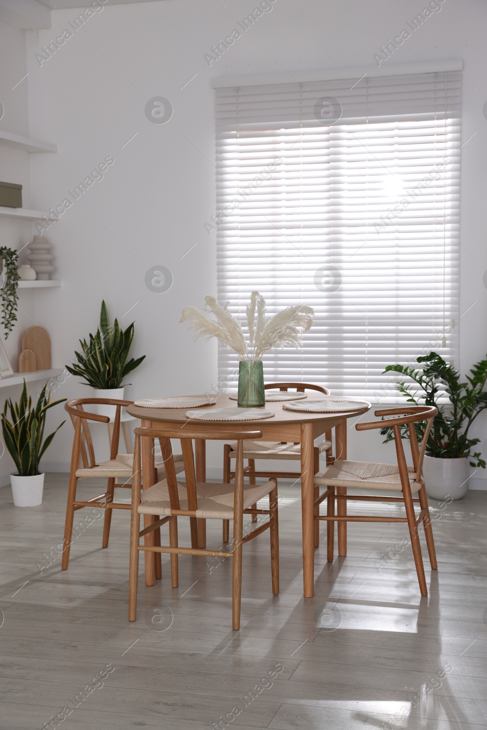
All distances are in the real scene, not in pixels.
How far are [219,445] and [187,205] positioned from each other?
5.91ft

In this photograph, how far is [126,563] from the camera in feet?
11.4

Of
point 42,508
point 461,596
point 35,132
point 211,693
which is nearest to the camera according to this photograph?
point 211,693

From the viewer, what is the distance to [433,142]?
4.83m

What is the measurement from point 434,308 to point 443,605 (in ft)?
8.06

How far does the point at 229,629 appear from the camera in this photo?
2735mm

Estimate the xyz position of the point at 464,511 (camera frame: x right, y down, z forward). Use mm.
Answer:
(1355, 902, 4372)

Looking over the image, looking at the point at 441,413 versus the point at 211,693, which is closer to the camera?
the point at 211,693

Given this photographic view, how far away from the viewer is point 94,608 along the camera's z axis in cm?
295

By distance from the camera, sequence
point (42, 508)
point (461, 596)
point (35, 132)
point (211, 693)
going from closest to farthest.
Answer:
point (211, 693)
point (461, 596)
point (42, 508)
point (35, 132)

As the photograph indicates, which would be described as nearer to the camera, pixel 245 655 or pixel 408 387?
pixel 245 655

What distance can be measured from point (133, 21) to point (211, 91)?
80 centimetres

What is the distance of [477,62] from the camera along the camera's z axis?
473 cm

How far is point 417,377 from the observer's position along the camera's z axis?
494 centimetres

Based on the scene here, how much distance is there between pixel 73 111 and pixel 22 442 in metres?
2.56

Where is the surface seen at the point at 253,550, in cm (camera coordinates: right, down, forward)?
(5, 97, 371)

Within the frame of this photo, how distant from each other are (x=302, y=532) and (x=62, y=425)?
2.78 metres

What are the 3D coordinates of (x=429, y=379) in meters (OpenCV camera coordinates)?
(1.26, 0.10, 4.79)

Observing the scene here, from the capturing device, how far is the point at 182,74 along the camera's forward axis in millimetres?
5193

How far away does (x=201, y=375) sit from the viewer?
5.32 metres

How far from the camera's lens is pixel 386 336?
197 inches

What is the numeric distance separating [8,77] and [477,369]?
13.1 feet

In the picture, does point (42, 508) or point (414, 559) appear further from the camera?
point (42, 508)
